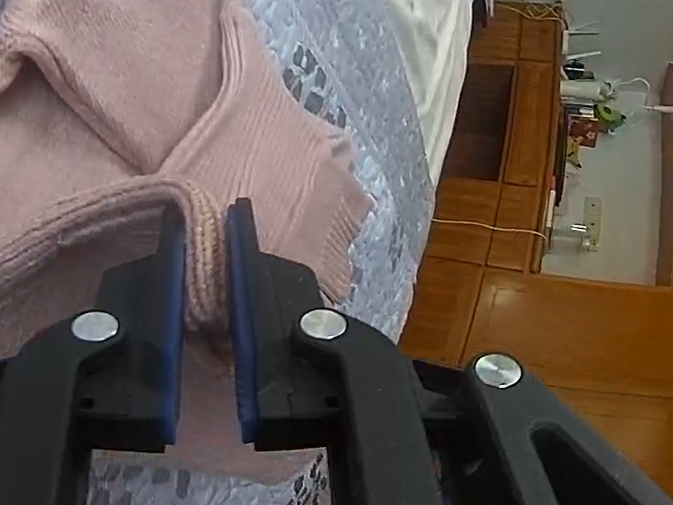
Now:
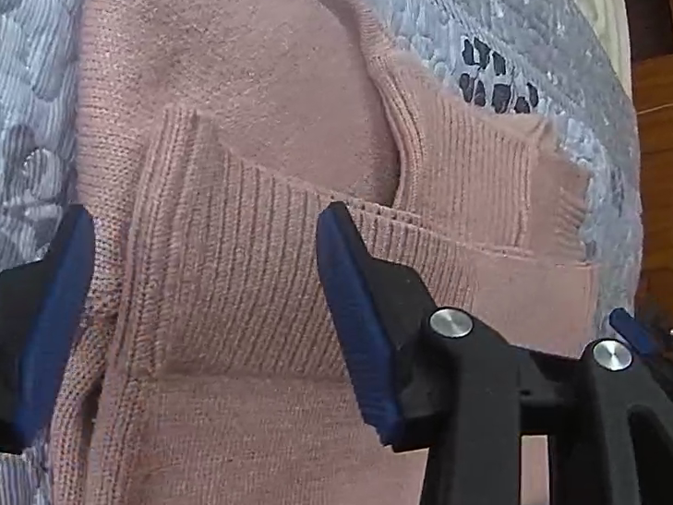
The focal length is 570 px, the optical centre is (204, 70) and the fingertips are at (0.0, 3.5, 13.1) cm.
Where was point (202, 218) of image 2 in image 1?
[85, 28]
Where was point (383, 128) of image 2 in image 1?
[216, 59]
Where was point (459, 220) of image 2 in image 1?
[251, 157]
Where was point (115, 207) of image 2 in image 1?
out of view
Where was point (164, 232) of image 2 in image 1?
[64, 21]
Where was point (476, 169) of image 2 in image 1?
[276, 130]
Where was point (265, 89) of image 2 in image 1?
out of view
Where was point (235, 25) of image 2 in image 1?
out of view
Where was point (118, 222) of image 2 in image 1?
out of view
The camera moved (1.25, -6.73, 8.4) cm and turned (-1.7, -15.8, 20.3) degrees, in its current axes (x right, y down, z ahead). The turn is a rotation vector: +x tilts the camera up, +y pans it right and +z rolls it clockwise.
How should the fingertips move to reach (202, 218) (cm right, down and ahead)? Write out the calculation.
Match in image 1: (85, 28)
Lens distortion: small
Corrected for the turn = (85, 28) rotated by (1.7, 15.8, -20.3) degrees = (231, 28)
Parallax in y = 28 − 218 = -190 px
Pixels from centre = 28 − 70 = -42 px
Depth = (focal length × move down − pixels from centre × move ahead) ÷ parallax = (570 × (-6.73) − (-42) × 8.4) ÷ (-190) = (-3836.1 − (-352.8)) ÷ (-190) = -3483.3 ÷ (-190) = 18.3 cm
Right of the camera = (x − centre x) × depth ÷ focal length = (202 − 204) × 18.3 ÷ 570 = -0.1 cm
Down from the camera = (y − centre y) × depth ÷ focal length = (218 − 70) × 18.3 ÷ 570 = 4.8 cm
From the fingertips = (right, down, depth) − fingertips = (-0.1, 4.8, 18.3) − (0.0, 3.5, 13.1) = (-0.1, 1.3, 5.2) cm
Would closing now pinch that exact spot? no
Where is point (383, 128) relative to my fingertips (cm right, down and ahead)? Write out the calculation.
Match in image 1: (216, 59)
Lens distortion: small
Corrected for the turn = (216, 59) rotated by (1.7, 15.8, -20.3) degrees = (367, 9)
Parallax in y = 9 − 128 = -119 px
Pixels from centre = 9 − 70 = -61 px
Depth = (focal length × move down − pixels from centre × move ahead) ÷ parallax = (570 × (-6.73) − (-61) × 8.4) ÷ (-119) = (-3836.1 − (-512.4)) ÷ (-119) = -3323.7 ÷ (-119) = 27.9 cm
Right of the camera ≈ 9.1 cm
Down from the camera ≈ 3.0 cm
From the fingertips = (right, down, depth) − fingertips = (9.1, 3.0, 27.9) − (0.0, 3.5, 13.1) = (9.1, -0.5, 14.8) cm
Would closing now pinch that exact spot? no
